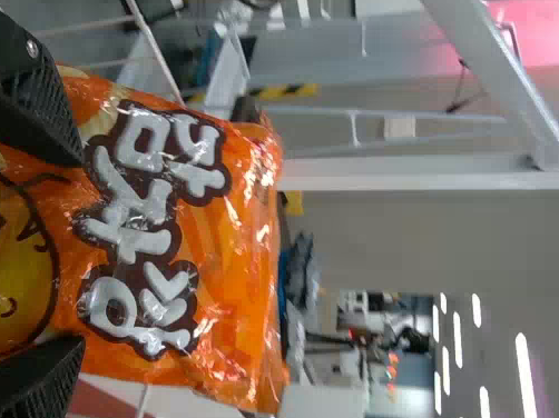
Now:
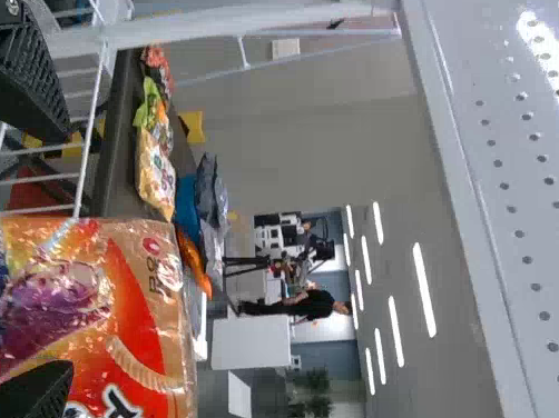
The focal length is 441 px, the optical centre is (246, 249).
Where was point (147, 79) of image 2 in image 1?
hidden
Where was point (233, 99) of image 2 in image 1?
hidden
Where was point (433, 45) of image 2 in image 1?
out of view
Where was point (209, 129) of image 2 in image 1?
[310, 207]
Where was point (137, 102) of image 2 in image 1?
hidden
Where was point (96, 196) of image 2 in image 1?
hidden
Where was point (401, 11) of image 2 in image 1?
out of view
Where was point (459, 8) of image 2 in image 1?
out of view
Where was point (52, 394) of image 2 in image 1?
on the gripper
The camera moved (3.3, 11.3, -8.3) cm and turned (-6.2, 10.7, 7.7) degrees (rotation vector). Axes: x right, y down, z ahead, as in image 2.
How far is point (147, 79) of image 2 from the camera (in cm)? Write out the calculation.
Match in image 1: hidden, so can't triangulate
Depth ~ 123.3 cm
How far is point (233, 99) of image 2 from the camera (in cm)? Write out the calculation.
Match in image 1: hidden, so can't triangulate
Depth ~ 174.0 cm
